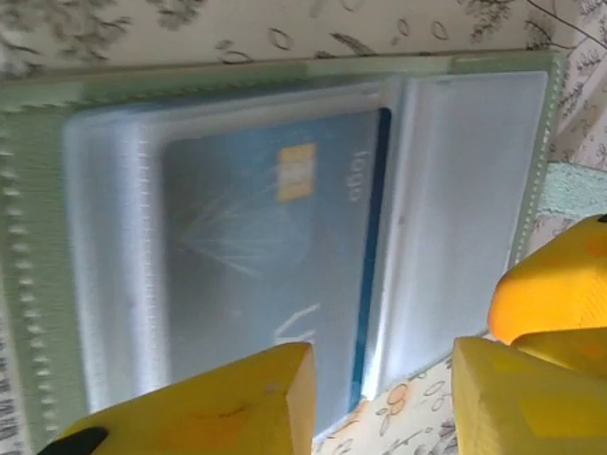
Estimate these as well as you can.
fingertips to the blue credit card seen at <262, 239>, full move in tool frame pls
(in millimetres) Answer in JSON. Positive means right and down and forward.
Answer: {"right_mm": -23, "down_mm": -15, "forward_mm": 17}
